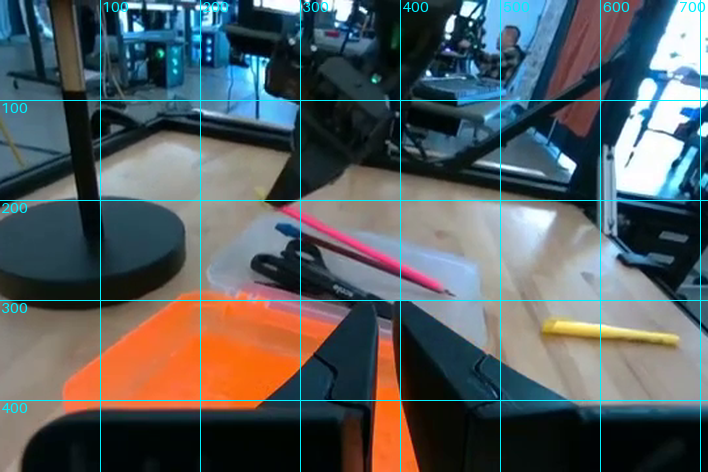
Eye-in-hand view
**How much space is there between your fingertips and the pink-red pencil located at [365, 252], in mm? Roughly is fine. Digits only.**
299

